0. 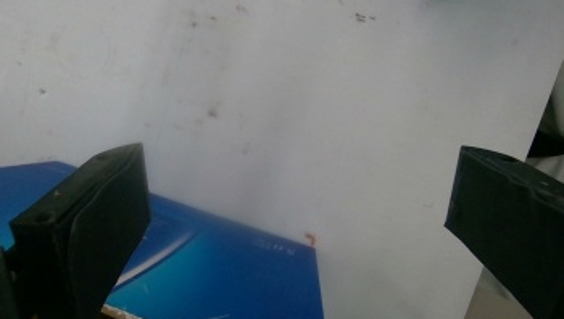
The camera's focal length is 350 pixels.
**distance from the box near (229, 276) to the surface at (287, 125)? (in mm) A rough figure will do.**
134

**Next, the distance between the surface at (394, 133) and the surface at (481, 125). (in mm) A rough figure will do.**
69

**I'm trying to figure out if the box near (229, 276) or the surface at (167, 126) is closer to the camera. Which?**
box near (229, 276)

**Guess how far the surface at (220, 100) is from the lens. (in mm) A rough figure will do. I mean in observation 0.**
291

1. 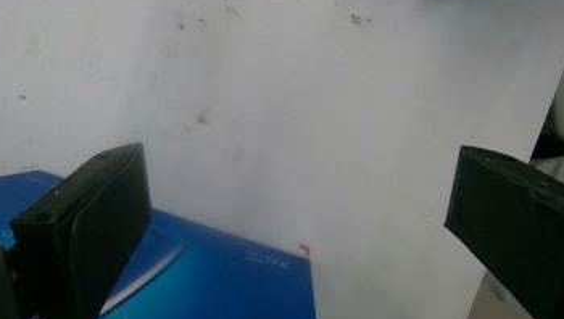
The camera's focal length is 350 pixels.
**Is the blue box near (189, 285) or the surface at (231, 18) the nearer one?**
blue box near (189, 285)

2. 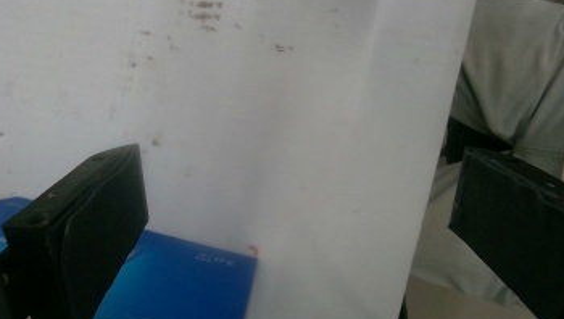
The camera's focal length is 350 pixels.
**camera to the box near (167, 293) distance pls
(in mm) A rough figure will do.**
226

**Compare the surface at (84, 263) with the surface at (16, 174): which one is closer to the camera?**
surface at (84, 263)

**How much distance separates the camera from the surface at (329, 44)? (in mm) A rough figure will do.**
315

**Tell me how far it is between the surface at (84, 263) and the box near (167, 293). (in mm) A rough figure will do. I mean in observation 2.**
176

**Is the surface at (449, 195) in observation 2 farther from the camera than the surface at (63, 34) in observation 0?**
Yes

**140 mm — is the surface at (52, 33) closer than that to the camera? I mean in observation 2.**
No

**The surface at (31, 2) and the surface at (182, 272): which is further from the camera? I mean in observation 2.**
surface at (31, 2)

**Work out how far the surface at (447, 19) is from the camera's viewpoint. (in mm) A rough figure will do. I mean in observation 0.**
280

